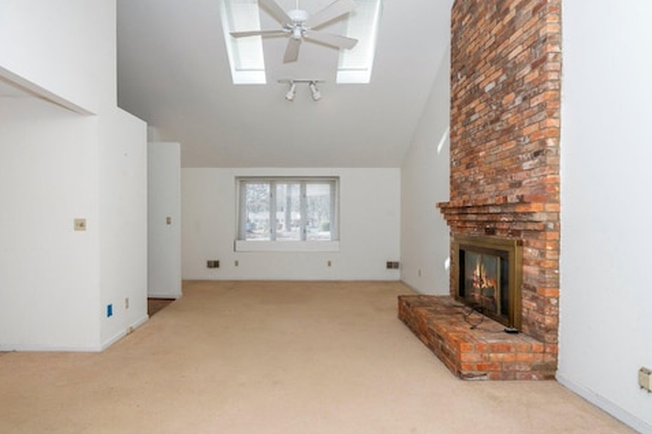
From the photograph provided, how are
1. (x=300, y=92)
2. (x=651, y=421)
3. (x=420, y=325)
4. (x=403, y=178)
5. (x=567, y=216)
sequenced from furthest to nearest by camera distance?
1. (x=403, y=178)
2. (x=300, y=92)
3. (x=420, y=325)
4. (x=567, y=216)
5. (x=651, y=421)

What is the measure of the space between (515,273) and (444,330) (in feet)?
2.28

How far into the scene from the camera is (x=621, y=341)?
2398mm

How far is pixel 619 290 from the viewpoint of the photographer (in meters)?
2.40

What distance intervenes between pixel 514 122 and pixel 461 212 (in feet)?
3.41

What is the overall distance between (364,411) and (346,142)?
4.76m

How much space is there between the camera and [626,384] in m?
2.36

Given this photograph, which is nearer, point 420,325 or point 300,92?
point 420,325

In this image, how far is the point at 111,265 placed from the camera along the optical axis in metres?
3.51

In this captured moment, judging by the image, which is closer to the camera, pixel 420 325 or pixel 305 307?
pixel 420 325

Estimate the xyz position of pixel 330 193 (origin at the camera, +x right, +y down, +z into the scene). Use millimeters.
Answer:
(52, -436, 7407)

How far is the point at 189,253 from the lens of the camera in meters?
7.03

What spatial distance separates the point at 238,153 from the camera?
6.69m

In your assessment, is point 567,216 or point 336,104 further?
point 336,104

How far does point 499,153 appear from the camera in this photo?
3.48 m

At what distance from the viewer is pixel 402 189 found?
714 centimetres

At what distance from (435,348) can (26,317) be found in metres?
3.49

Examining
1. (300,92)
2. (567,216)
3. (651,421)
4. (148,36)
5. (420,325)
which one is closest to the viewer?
(651,421)

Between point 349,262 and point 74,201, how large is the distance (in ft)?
15.6

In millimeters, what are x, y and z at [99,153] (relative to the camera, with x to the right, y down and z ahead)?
(-1930, -538, 3280)

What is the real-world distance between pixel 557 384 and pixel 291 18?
334 centimetres

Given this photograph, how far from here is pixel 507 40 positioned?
11.0 ft

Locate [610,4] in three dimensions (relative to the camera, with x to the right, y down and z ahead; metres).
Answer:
(1.64, -1.24, 2.48)
